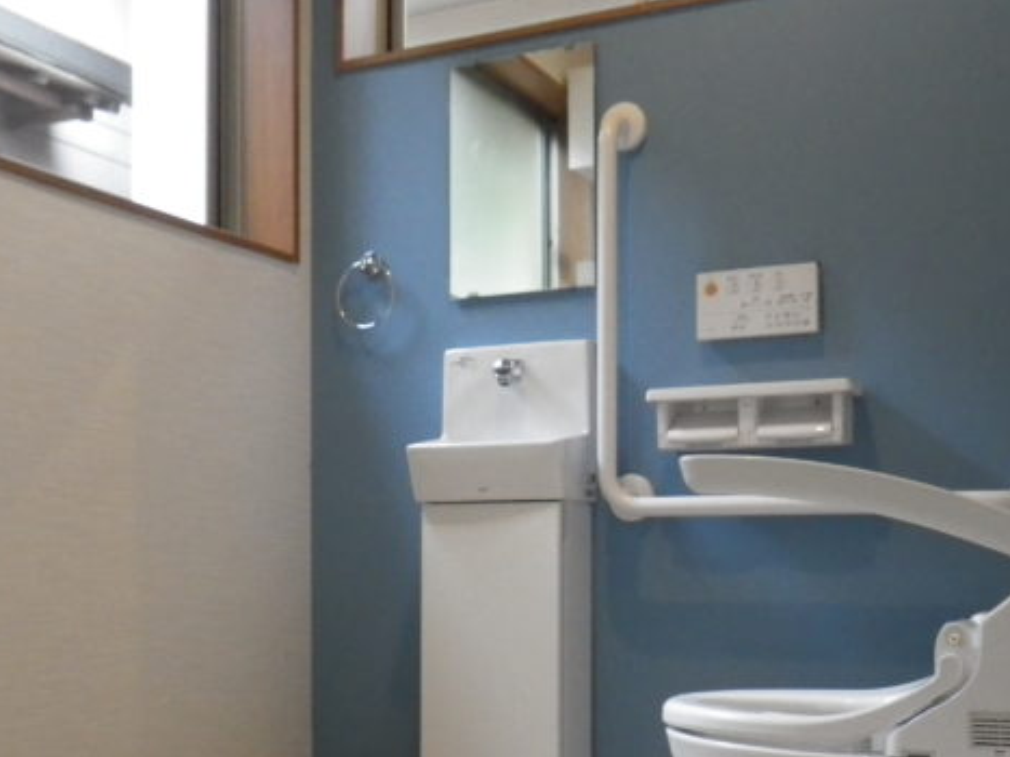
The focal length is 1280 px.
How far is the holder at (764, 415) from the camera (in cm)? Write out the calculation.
Edges: (655, 420), (853, 411)
Physical size ≈ 34.4 cm
Apparent size = √((853 - 655)² + (420 - 411)²) = 198 px
Distance from the camera = focal length × physical size / apparent size = 1280 × 34.4 / 198 = 222.4 cm
